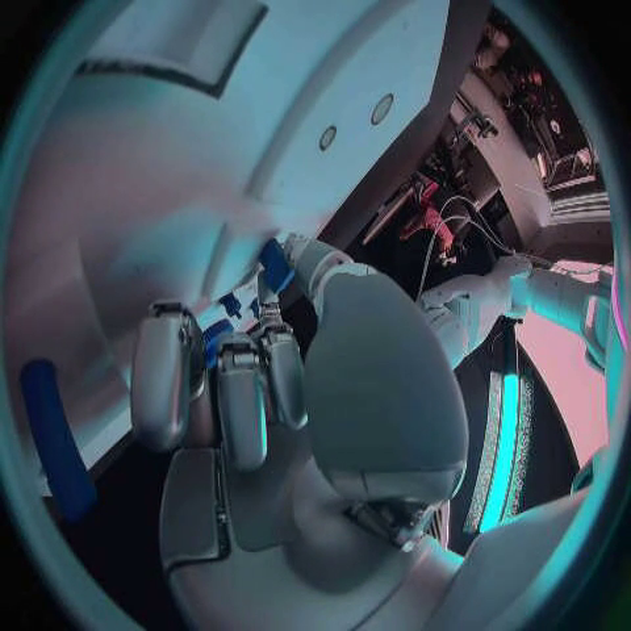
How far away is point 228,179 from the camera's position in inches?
2.44

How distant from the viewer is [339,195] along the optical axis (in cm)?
15.6

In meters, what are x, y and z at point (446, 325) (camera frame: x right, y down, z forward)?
(0.178, 0.009, 0.194)

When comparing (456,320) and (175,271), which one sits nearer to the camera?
(175,271)

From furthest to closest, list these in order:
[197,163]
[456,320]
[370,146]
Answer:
[456,320] > [370,146] > [197,163]

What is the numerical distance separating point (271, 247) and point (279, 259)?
1.1cm

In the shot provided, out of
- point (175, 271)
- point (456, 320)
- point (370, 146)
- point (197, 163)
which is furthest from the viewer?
point (456, 320)

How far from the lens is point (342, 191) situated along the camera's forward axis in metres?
0.155

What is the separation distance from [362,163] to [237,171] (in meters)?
0.121

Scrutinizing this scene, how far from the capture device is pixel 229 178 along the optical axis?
0.062m

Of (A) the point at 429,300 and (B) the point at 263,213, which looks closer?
(B) the point at 263,213

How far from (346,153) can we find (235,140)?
8.1 cm

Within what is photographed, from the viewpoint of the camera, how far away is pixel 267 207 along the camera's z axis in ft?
0.303

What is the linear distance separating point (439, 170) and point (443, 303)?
40.6 centimetres

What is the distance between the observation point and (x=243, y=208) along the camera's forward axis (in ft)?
0.265

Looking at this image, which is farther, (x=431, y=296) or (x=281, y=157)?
(x=431, y=296)

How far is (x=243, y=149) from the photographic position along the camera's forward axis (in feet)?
0.185

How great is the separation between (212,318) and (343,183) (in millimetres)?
153

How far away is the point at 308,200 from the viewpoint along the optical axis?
0.118m

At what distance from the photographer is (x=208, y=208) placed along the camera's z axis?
0.065 meters

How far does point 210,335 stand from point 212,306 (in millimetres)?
36

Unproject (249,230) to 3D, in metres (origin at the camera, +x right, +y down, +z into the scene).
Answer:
(-0.035, -0.040, 0.095)

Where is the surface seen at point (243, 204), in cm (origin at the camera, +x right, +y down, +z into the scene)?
(-3.3, -4.5, 7.8)
